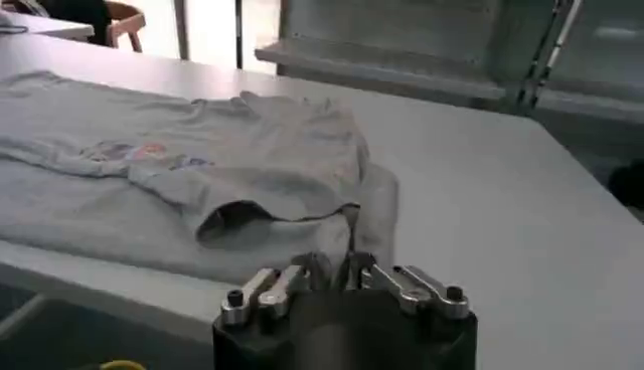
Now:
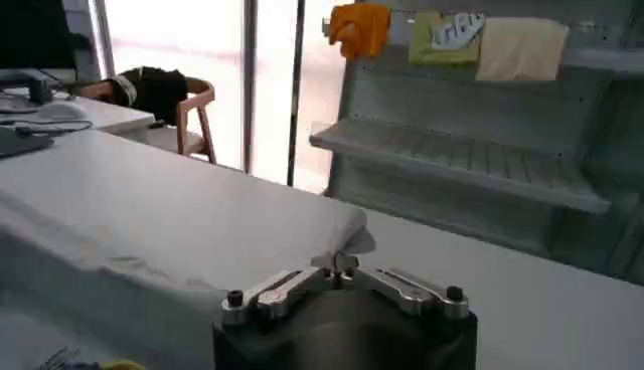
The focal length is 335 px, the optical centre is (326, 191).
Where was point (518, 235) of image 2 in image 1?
hidden
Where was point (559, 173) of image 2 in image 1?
[471, 74]
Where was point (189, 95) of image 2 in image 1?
[115, 20]
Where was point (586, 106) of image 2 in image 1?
[491, 16]
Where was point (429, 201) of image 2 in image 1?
hidden
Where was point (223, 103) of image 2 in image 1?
[153, 32]
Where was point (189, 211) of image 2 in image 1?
[168, 83]
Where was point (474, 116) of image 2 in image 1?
[402, 29]
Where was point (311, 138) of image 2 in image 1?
[256, 51]
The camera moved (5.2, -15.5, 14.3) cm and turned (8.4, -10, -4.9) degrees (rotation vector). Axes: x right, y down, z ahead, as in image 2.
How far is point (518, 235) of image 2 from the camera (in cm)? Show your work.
In image 1: hidden, so can't triangulate
Estimated depth ≈ 133.9 cm
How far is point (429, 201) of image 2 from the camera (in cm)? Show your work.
In image 1: hidden, so can't triangulate
Estimated depth ≈ 144.4 cm
